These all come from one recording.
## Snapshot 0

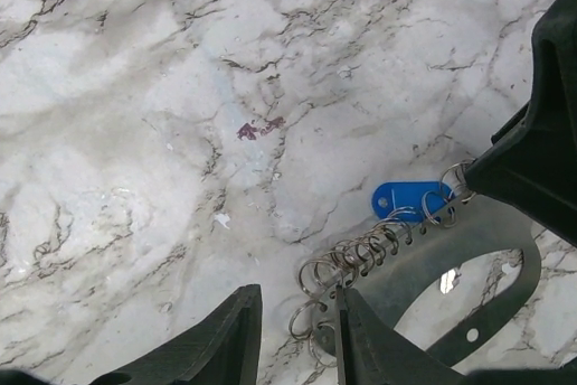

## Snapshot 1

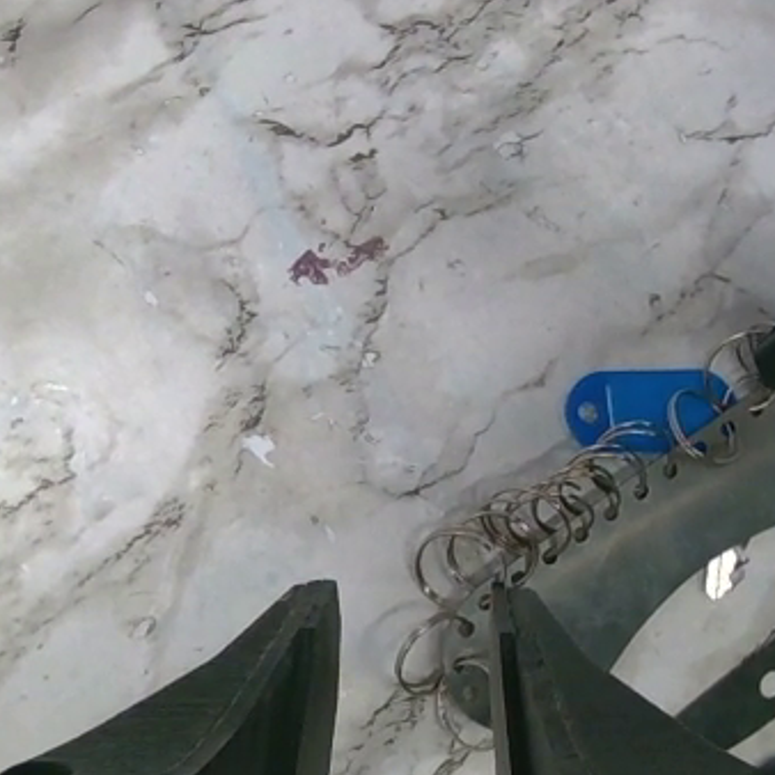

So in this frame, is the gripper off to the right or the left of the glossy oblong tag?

Left.

